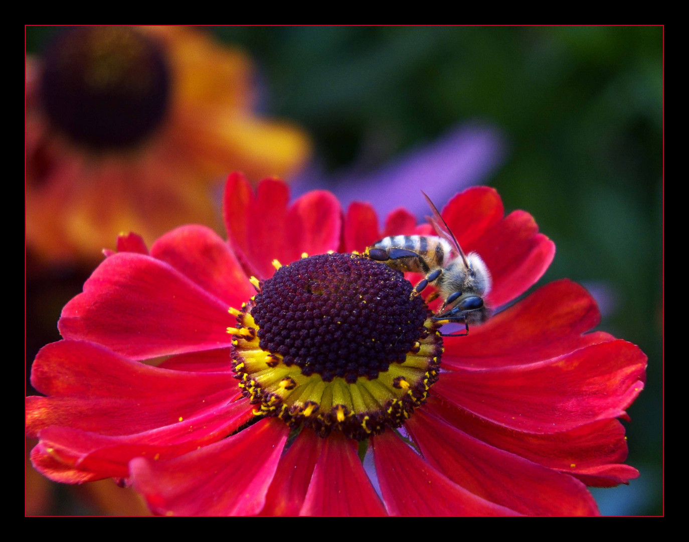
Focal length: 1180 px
<question>how far away is the red flower at pixel column 245, row 464 from the camera in this shot
A) 47 mm
B) 106 mm
C) 71 mm
D) 31 mm</question>
<answer>B</answer>
<question>Give me the range from the camera to the flower disc florets at pixel column 337, row 345.
A) 63 mm
B) 108 mm
C) 36 mm</question>
<answer>B</answer>
<question>From this vantage point, how far off is the spot at pixel column 291, row 443?
A) 201 mm
B) 365 mm
C) 110 mm
D) 60 mm</question>
<answer>C</answer>
<question>From the camera, how far is the spot at pixel column 88, row 324?
A) 172 mm
B) 395 mm
C) 113 mm
D) 260 mm</question>
<answer>C</answer>
<question>Calculate the distance from the red flower at pixel column 245, row 464 to the flower disc florets at pixel column 337, row 345. (Unit: mm) Roughly is fine.</question>
<answer>14 mm</answer>
<question>Kindly provide the distance between the spot at pixel column 314, row 394 and the spot at pixel column 88, row 324.
A) 23 mm
B) 12 mm</question>
<answer>A</answer>
